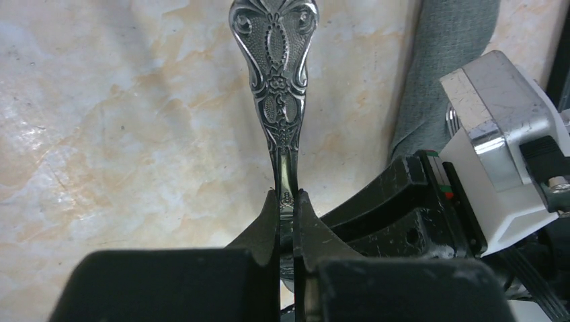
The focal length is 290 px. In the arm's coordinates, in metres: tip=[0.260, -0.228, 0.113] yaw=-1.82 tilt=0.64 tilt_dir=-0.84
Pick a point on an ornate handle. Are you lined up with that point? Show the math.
Ornate handle: at (276, 80)
Spot straight below the gripper: (242, 146)
Error right in the picture ≈ -0.018 m, after correcting for the viewing angle (in raw pixels, the point is right of the landing spot)
Error up in the picture ≈ 0.062 m
Picture right, in the arm's axes = (cos(yaw), sin(yaw)) = (cos(-1.82), sin(-1.82)) = (-0.247, -0.969)
Picture up, in the arm's axes = (-sin(yaw), cos(yaw)) = (0.969, -0.247)
Move = error right * picture right + error up * picture up = -0.018 * (-0.247, -0.969) + 0.062 * (0.969, -0.247) = (0.065, 0.002) m
Goal = tip + move = (0.260, -0.228) + (0.065, 0.002) = (0.325, -0.226) m
Length of the move = sqrt(0.065^2 + 0.002^2) = 0.065 m
Lined up (within 0.02 m)? 0.065 >= 0.02, so no
